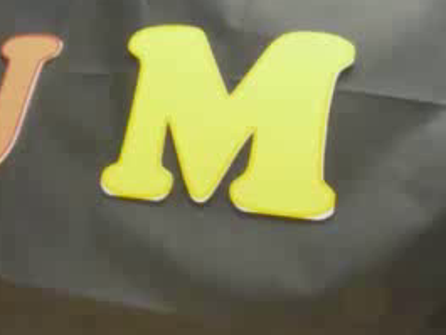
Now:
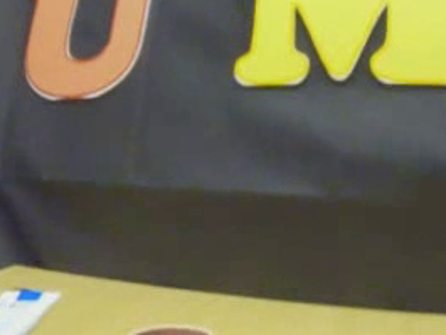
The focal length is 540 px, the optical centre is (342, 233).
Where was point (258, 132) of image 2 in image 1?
[116, 241]
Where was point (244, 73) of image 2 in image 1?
[110, 182]
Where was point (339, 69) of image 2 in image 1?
[199, 191]
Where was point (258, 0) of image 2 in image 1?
[133, 109]
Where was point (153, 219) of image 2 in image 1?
[10, 311]
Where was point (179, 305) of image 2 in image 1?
out of view
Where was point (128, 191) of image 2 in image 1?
out of view
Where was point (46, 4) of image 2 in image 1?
out of view
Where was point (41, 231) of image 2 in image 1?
out of view
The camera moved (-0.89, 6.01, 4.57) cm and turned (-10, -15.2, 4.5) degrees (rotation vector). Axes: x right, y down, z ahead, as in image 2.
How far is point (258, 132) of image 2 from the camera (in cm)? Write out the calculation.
Same point in image 1: (116, 241)
Lens distortion: too large to triangulate
Estimated depth ~ 77.8 cm
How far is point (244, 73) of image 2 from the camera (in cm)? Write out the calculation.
Same point in image 1: (110, 182)
Lens distortion: too large to triangulate
Estimated depth ~ 77.7 cm
